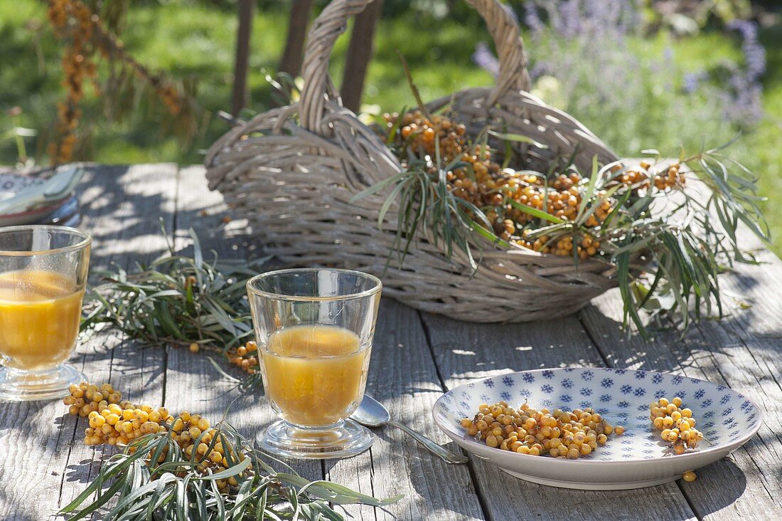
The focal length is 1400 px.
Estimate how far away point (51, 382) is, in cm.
94.0
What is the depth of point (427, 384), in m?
0.969
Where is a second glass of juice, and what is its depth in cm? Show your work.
Position in the image: (314, 357)
Endpoints: (314, 268), (315, 458)
Size in pixels = sqrt((315 - 314)^2 + (458 - 268)^2) = 190 px
Physical size: about 11.6 cm
Depth = focal length * physical size / size in pixels = 1400 * 11.6 / 190 = 85.5 cm
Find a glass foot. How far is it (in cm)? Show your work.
Position in the image: (315, 440)
Endpoints: (258, 441), (372, 440)
Size in pixels = sqrt((372 - 258)^2 + (441 - 440)^2) = 114 px
Physical size: about 7.0 cm
Depth = focal length * physical size / size in pixels = 1400 * 7.0 / 114 = 86.0 cm
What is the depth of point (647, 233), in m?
1.057
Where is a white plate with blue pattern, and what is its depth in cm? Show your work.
Position in the image: (616, 407)
Endpoints: (435, 419), (756, 428)
Size in pixels = sqrt((756 - 435)^2 + (428 - 419)^2) = 321 px
Physical size: about 20.2 cm
Depth = focal length * physical size / size in pixels = 1400 * 20.2 / 321 = 88.1 cm
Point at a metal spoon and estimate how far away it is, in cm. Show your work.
Position in the image: (383, 418)
Endpoints: (358, 406), (466, 461)
Size in pixels = sqrt((466 - 358)^2 + (461 - 406)^2) = 121 px
Physical size: about 7.8 cm
Depth = focal length * physical size / size in pixels = 1400 * 7.8 / 121 = 90.2 cm
